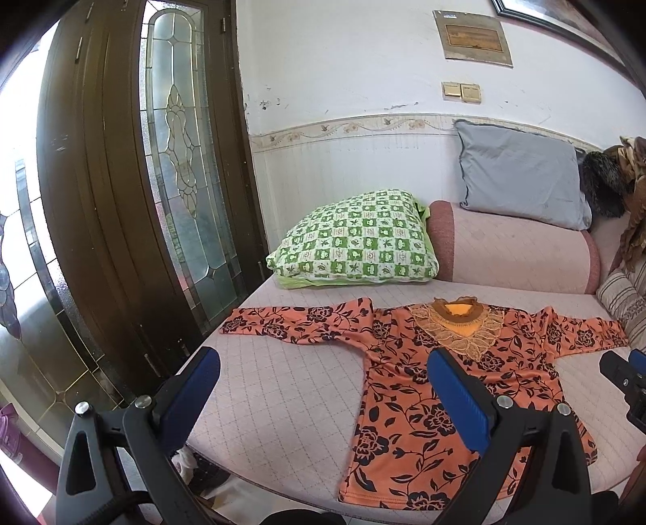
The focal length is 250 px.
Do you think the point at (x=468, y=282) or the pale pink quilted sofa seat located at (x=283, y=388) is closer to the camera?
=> the pale pink quilted sofa seat located at (x=283, y=388)
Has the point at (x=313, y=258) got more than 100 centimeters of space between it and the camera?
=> no
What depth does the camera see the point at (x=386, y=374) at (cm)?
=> 45.7 centimeters
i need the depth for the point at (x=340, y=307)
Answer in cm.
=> 64.6 centimeters
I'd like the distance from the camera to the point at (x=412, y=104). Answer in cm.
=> 81.5 centimeters
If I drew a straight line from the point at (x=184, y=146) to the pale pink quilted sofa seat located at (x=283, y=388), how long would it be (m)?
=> 0.948 meters
